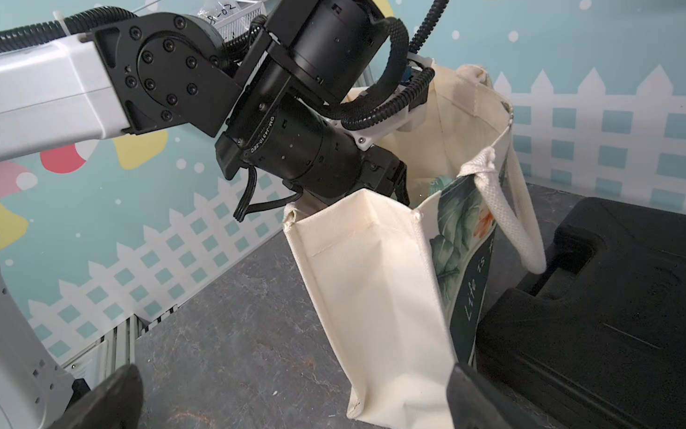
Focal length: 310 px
[INFO] estimated depth of pixel (601, 157) (inches): 20.4
[INFO] pixel (473, 213) camera range (inches): 10.5
[INFO] nearest pick (pixel (37, 135), the flat black case located at (631, 327)): pixel (37, 135)
[INFO] camera range to pixel (563, 251) (inches): 15.8
[INFO] pixel (54, 402) depth value (inches): 11.9
[INFO] the bag located at (379, 297) behind pixel (128, 421) (depth) (inches): 7.3
[INFO] pixel (562, 303) range from camera (inches): 13.1
